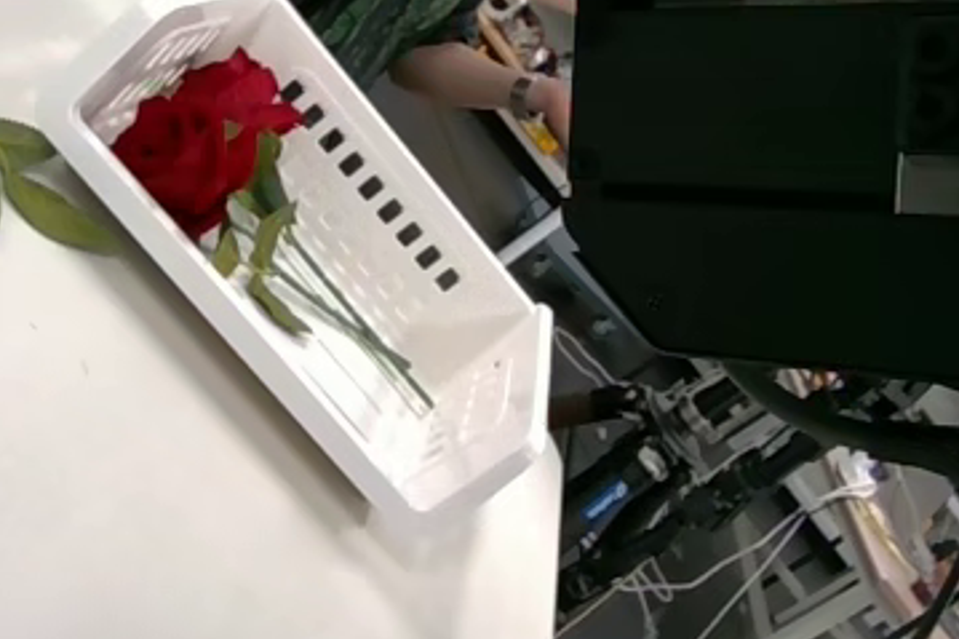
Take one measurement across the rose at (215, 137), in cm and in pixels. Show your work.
Actual size: about 7.0 cm
Edge pixels: (171, 93), (252, 174)
Size in the image = sqrt((252 - 171)^2 + (174 - 93)^2) = 115 px
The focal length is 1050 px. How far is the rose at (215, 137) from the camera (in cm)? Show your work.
Depth = focal length * actual size / size in the image = 1050 * 7.0 / 115 = 63.9 cm
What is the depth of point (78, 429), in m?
0.506
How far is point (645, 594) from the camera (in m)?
3.185
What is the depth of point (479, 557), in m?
0.782
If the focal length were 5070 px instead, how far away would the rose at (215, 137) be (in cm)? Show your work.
Depth = focal length * actual size / size in the image = 5070 * 7.0 / 115 = 308.6 cm
